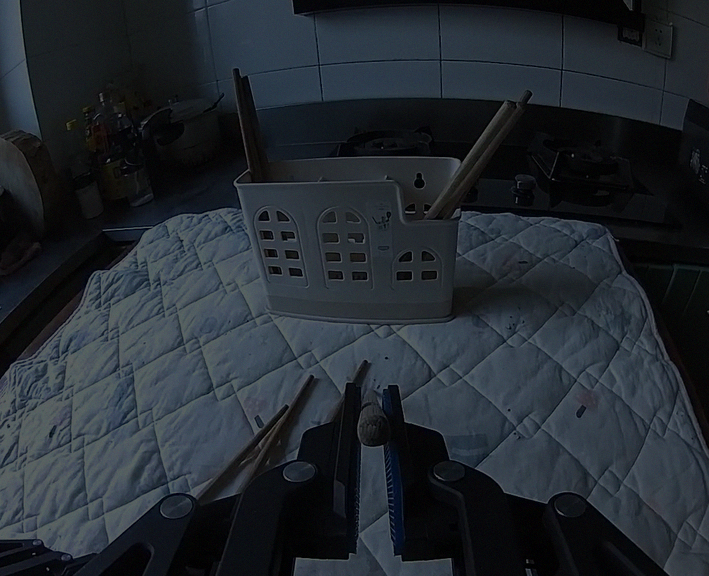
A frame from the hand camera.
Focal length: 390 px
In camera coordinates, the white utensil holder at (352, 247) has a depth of 33.7 centimetres.
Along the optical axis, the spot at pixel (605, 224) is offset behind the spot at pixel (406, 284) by 21.1 centimetres.
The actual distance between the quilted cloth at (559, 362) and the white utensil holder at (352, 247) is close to 21.1 centimetres.
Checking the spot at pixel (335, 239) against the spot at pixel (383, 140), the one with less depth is the spot at pixel (335, 239).
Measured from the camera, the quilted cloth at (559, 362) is 31.1 centimetres away.
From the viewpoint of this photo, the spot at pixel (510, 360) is 31.9 centimetres away.
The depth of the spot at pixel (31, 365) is 35.3 centimetres.
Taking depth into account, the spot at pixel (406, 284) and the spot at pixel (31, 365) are 45.2 centimetres apart.
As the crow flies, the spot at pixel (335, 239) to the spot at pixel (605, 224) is 50.1 centimetres.
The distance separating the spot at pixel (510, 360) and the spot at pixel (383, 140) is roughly 67.6 centimetres.
